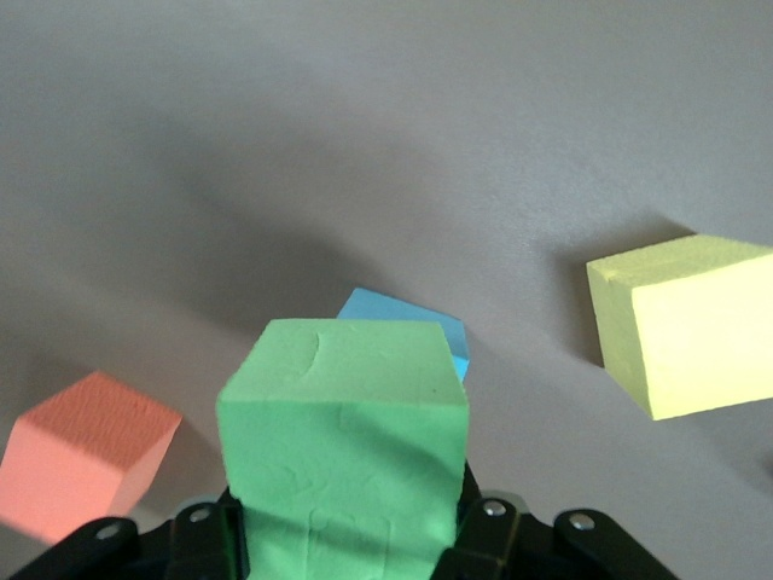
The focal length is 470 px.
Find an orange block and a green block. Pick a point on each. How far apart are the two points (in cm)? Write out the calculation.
Orange block: at (85, 452), depth ~ 23.3 cm
Green block: at (344, 413), depth ~ 10.8 cm
Gap across the image ~ 15.2 cm
Depth gap = 23.3 - 10.8 = 12.5 cm
Distance = sqrt(gap across the image**2 + depth gap**2) = sqrt(15.2**2 + 12.5**2) = 19.7 cm
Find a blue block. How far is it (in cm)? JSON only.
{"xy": [366, 305], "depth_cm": 23.5}
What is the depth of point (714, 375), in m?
0.19
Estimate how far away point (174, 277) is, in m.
0.26
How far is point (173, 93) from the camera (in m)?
0.24
